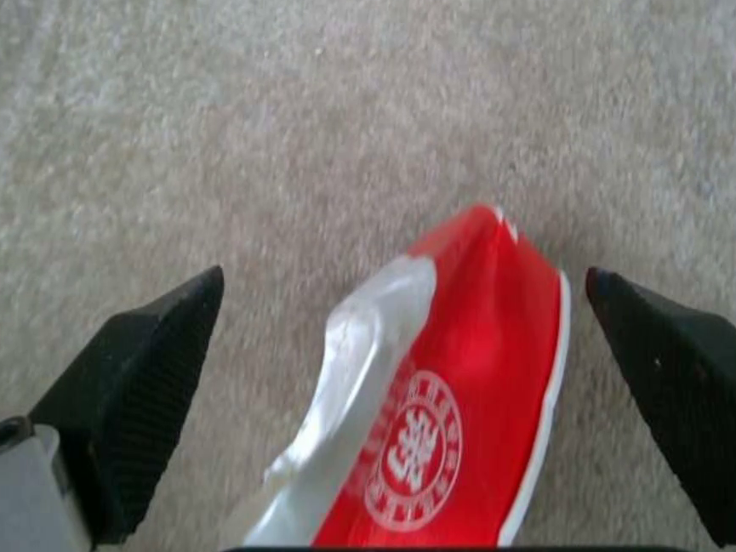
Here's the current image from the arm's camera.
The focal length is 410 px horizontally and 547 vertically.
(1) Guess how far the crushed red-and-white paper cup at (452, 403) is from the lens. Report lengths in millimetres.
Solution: 137 millimeters, roughly.
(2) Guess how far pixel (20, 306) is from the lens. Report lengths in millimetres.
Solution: 206 millimeters, roughly.
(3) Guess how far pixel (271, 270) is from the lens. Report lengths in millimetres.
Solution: 196 millimeters, roughly.
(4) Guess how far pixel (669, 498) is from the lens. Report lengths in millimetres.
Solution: 159 millimeters, roughly.
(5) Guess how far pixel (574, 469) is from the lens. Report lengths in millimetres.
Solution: 165 millimeters, roughly.
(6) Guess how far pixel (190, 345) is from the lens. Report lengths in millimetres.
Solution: 102 millimeters, roughly.
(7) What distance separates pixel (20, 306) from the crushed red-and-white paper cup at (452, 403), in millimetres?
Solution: 213 millimeters
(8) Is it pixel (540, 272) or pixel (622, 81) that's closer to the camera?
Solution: Pretty sure it's pixel (540, 272).
